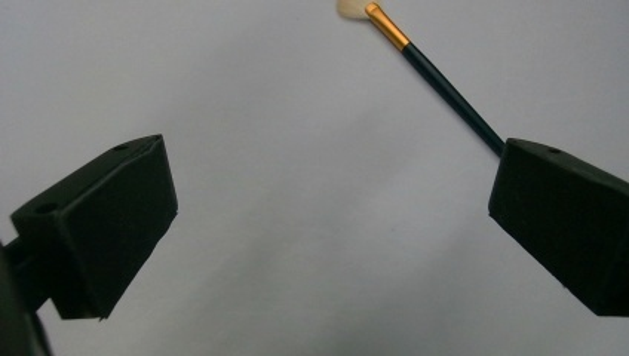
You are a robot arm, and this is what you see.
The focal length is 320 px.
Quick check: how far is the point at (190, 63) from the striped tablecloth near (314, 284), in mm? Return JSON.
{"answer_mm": null}
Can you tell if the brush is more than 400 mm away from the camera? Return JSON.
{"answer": false}
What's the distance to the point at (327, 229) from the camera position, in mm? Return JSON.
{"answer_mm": 165}
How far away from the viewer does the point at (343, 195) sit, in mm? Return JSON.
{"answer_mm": 170}
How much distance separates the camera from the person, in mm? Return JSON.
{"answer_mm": null}
